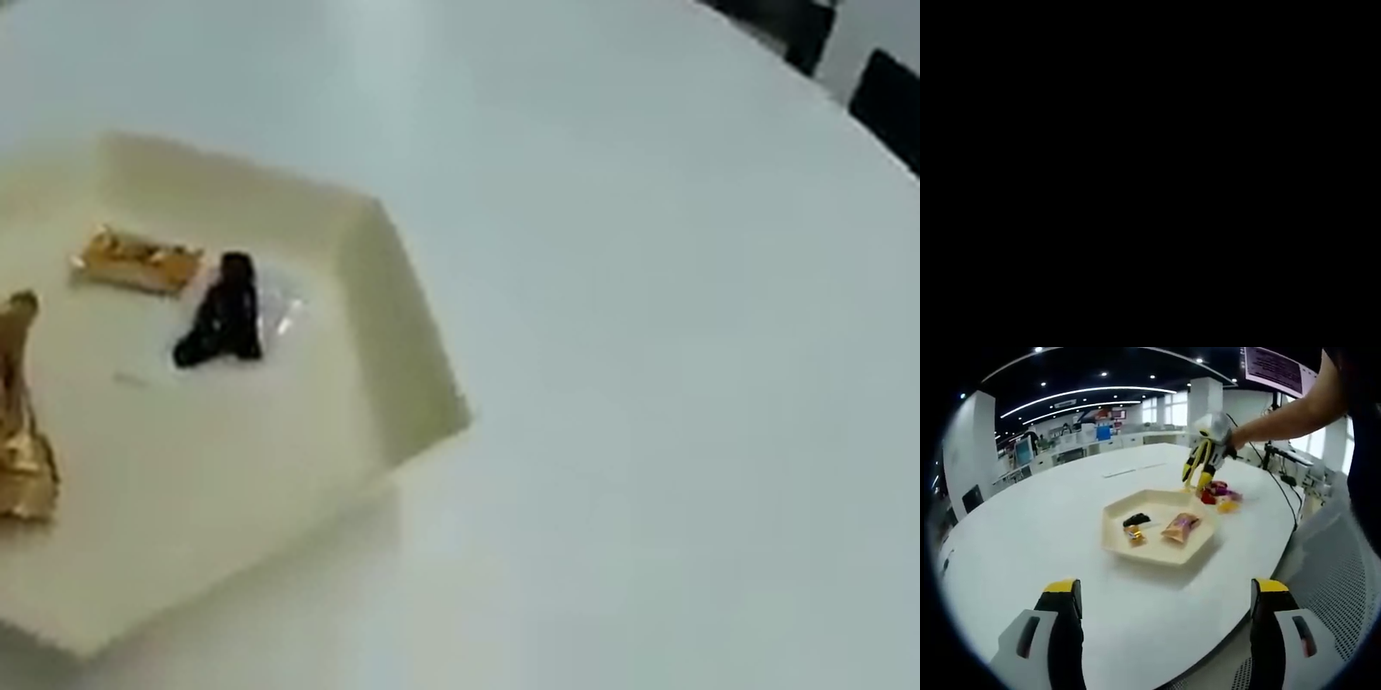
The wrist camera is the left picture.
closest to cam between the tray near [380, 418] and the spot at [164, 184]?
The tray near [380, 418] is in front.
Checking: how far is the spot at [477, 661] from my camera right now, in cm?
Close to 17.6 cm.
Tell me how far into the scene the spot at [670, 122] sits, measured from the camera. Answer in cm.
60.1 cm, roughly.
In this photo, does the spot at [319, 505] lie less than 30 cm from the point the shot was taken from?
Yes
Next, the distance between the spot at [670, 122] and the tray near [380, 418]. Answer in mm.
About 492 mm.
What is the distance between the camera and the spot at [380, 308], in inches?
Its depth is about 9.5 in.
